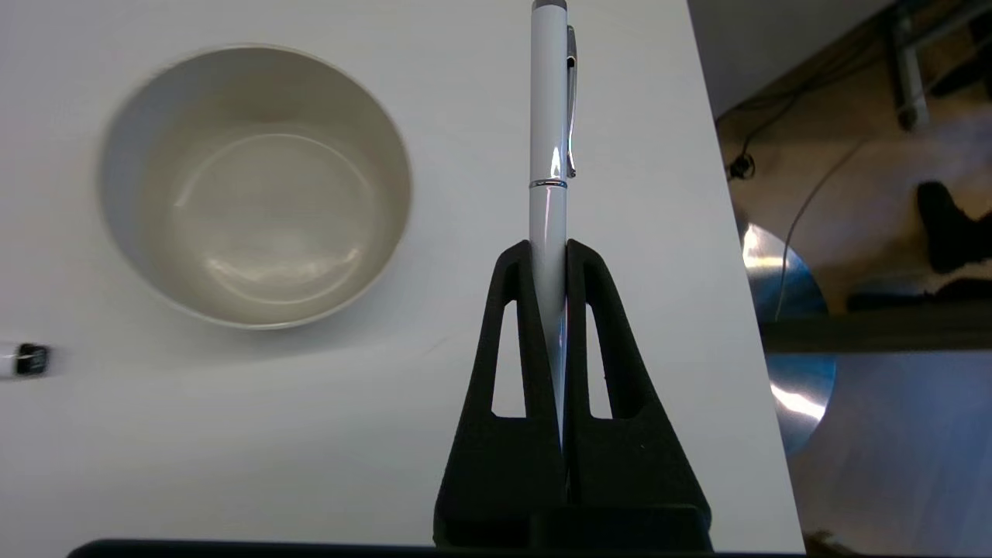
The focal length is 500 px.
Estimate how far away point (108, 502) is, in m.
0.201
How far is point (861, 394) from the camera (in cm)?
120.6
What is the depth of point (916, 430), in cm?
124.7
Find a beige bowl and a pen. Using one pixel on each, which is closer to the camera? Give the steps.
Beige bowl: at (256, 187), depth ≈ 23.9 cm
Pen: at (549, 117), depth ≈ 13.1 cm
Compare the depths: 13.1 < 23.9
Closer to the camera: pen
